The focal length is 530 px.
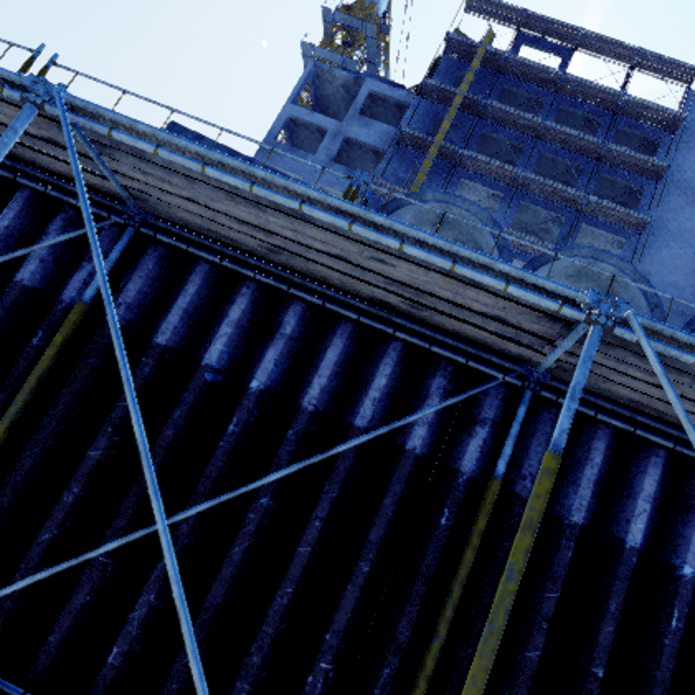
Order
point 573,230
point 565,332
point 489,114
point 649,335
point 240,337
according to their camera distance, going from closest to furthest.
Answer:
point 649,335 < point 565,332 < point 240,337 < point 573,230 < point 489,114

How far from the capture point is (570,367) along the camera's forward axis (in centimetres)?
416

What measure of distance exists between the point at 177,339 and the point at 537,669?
4.17 metres

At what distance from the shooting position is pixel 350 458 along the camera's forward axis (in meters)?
4.53

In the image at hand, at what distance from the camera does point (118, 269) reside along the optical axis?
5.41 metres

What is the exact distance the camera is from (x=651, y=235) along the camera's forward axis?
31536 mm

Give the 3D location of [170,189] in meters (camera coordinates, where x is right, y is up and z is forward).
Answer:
(-1.42, 1.28, 4.54)

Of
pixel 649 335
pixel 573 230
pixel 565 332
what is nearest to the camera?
pixel 649 335

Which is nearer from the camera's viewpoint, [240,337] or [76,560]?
[76,560]

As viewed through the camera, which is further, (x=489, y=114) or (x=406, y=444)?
(x=489, y=114)

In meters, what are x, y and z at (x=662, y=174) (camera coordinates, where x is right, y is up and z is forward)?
(20.12, 10.98, 32.95)

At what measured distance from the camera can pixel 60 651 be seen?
4182 millimetres

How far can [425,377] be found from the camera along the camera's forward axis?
482 centimetres

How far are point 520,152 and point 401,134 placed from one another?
27.8 feet

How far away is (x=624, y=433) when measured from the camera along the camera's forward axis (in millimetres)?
4595

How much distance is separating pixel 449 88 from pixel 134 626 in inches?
1412

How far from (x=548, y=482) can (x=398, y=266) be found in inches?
76.3

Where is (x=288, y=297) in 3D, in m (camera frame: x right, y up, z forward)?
(-0.55, 0.46, 5.17)

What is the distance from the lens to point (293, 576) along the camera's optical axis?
167 inches

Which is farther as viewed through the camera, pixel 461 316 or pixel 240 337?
pixel 240 337

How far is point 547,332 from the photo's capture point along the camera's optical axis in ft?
12.8

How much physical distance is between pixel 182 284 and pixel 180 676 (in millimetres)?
3373

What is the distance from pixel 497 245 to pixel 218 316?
3.05 m
